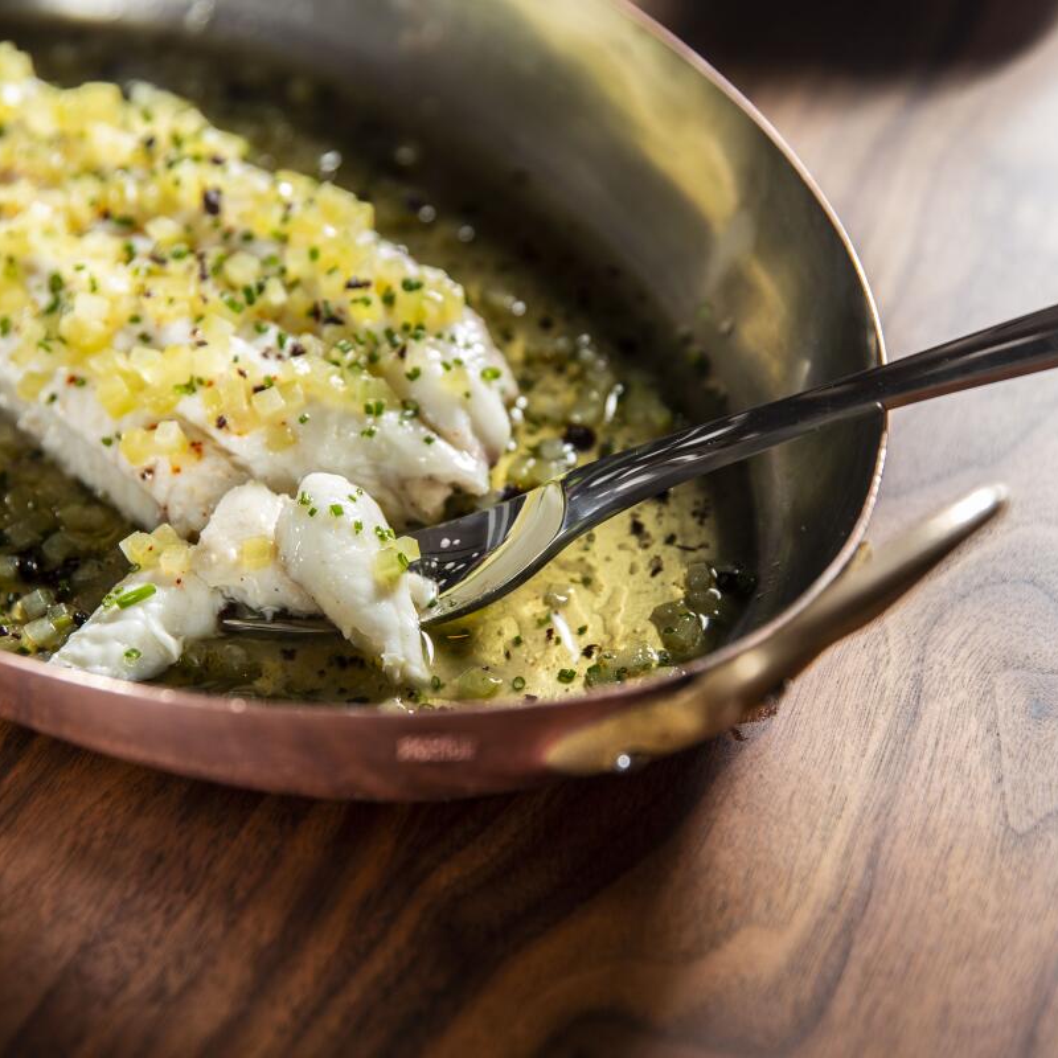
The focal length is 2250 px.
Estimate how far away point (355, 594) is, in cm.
39.2
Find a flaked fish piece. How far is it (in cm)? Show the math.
Position in the image: (265, 579)
Edge pixels: (52, 659), (411, 554)
Apparent size = √((411 - 52)² + (659 - 554)²) = 374 px
Real size ≈ 6.6 cm
Distance from the camera = focal length × real size / apparent size = 2250 × 6.6 / 374 = 39.7 cm
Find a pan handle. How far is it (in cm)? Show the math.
Position in the image: (776, 651)
Edge pixels: (566, 774), (1004, 499)
Apparent size = √((1004 - 566)² + (774 - 499)²) = 517 px
Real size ≈ 8.1 cm
Distance from the camera = focal length × real size / apparent size = 2250 × 8.1 / 517 = 35.3 cm
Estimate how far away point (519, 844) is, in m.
0.38
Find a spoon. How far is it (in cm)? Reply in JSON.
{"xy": [750, 431], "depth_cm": 39.8}
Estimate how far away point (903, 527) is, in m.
0.43
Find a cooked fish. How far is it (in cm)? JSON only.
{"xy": [179, 296], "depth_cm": 43.1}
